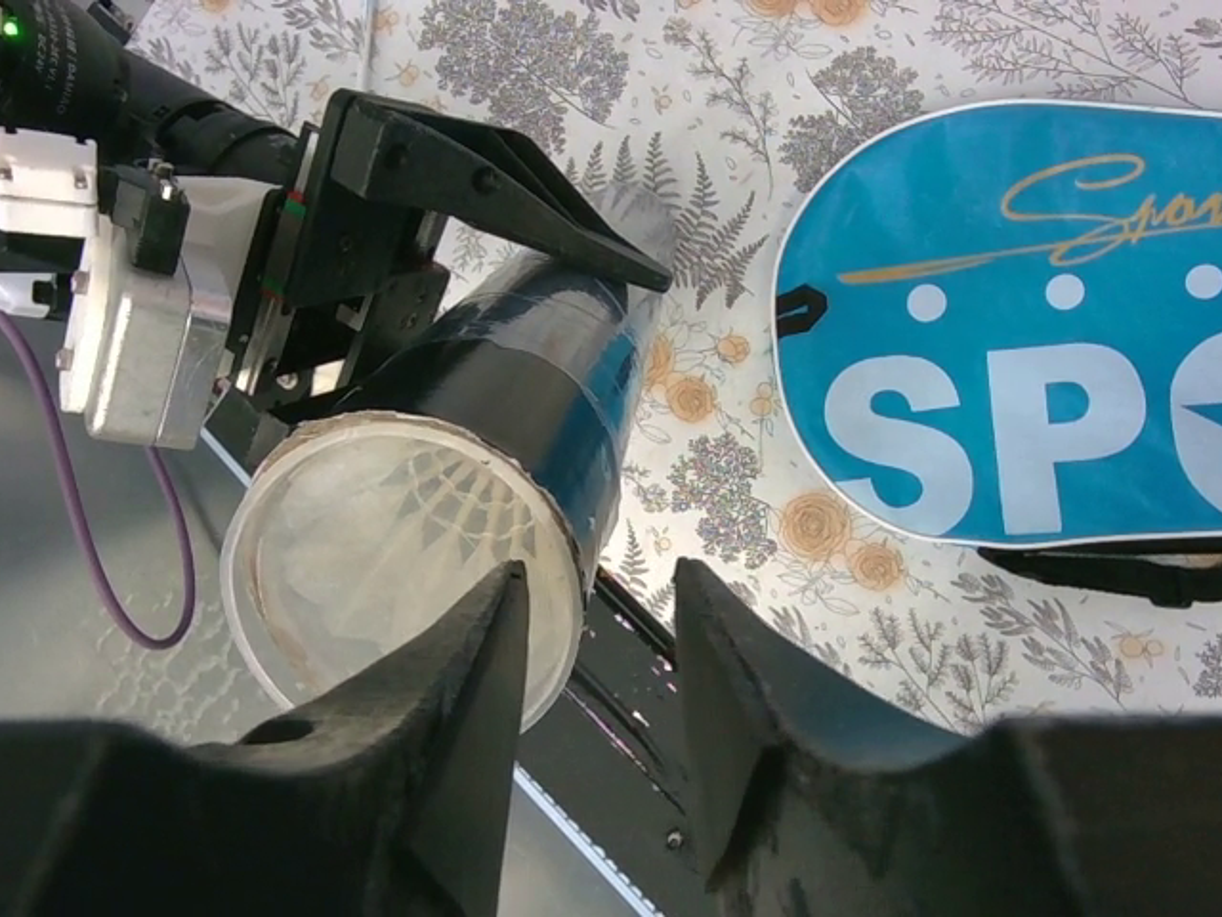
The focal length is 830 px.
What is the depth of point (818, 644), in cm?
48.9
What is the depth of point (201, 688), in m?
0.60
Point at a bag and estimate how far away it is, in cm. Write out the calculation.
Location: (1093, 281)
Edge pixels: (1090, 106), (1090, 587)
Span in pixels = 587 - 106 = 481 px
Actual span ≈ 25.7 cm
Depth = focal length * actual span / span in pixels = 830 * 25.7 / 481 = 44.3 cm
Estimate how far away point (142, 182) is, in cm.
17.4
